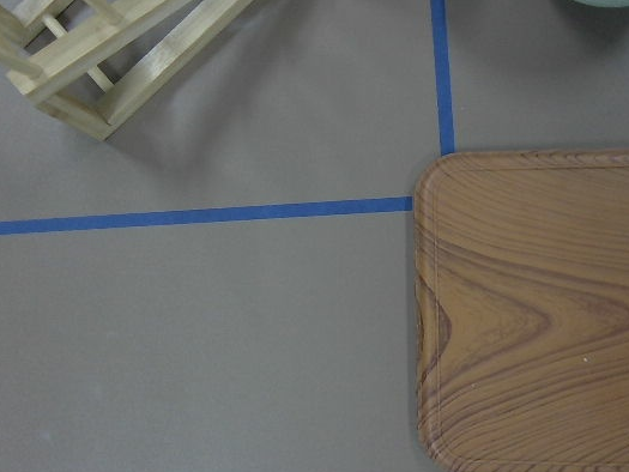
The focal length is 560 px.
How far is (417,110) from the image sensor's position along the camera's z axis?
0.390 meters

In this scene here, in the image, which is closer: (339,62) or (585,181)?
(585,181)

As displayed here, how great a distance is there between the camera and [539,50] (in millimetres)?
380

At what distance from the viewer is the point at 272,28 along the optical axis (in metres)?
0.410

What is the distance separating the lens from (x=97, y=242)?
1.365ft

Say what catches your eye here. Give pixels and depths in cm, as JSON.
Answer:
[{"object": "wooden rack", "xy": [110, 26], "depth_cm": 33.6}, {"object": "brown wooden board", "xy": [576, 324], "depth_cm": 35.5}]

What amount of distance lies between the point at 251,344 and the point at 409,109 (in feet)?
0.654

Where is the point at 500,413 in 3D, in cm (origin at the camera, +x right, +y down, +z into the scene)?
(12.0, 11.5, 35.7)

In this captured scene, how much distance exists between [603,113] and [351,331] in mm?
227

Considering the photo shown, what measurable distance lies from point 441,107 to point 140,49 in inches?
8.92

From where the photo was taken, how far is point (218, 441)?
0.391 metres

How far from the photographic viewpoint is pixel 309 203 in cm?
39.6

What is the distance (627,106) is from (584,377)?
0.605ft

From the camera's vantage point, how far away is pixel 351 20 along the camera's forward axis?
402 mm

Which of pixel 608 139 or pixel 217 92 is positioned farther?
pixel 217 92

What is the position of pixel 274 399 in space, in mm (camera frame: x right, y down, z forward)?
(-27, 113, 389)

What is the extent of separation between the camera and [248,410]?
39.0cm

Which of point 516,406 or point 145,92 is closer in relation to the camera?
point 516,406
